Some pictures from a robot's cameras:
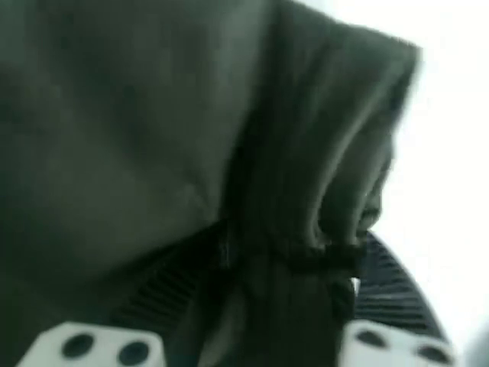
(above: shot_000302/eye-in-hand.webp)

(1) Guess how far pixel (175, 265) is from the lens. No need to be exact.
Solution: 10 centimetres
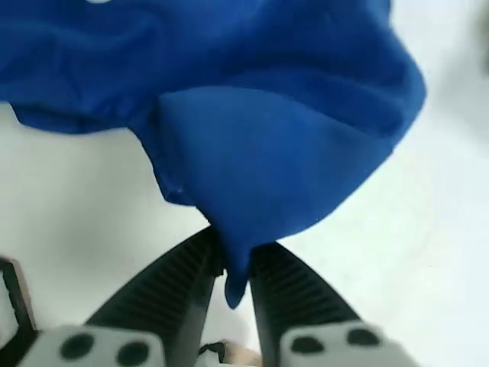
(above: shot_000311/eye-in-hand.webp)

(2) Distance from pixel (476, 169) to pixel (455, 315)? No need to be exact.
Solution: 11 centimetres
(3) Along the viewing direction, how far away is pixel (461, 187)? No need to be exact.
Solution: 23 centimetres
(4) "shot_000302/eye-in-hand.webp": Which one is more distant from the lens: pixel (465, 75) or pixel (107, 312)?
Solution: pixel (465, 75)
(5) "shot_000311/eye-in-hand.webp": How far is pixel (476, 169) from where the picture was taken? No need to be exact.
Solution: 23 centimetres
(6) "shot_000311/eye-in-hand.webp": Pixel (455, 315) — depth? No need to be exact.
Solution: 26 centimetres
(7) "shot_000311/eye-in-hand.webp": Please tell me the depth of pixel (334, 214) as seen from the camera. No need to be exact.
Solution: 24 centimetres
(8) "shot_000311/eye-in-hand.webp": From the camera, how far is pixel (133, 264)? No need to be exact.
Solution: 26 centimetres
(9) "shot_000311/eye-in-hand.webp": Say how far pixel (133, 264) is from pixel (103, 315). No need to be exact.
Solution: 18 centimetres
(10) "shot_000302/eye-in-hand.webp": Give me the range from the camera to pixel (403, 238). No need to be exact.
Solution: 13 centimetres
